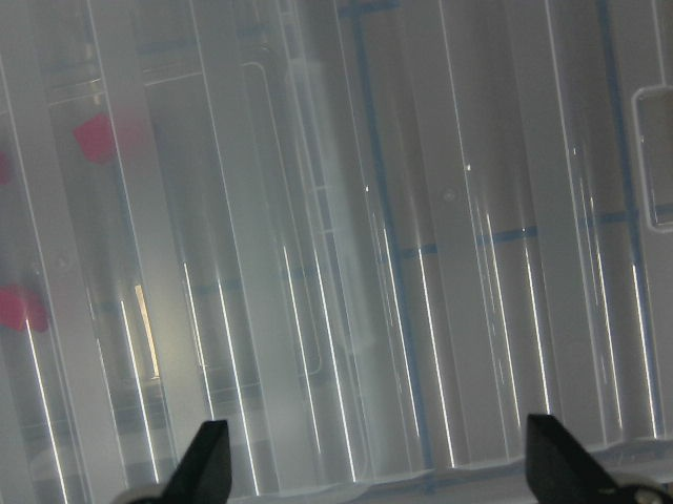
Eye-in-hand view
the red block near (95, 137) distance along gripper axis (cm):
32.4
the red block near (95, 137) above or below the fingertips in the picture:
above
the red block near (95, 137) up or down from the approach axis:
up
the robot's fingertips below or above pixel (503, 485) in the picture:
above
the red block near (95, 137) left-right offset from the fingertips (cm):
left: 24.7
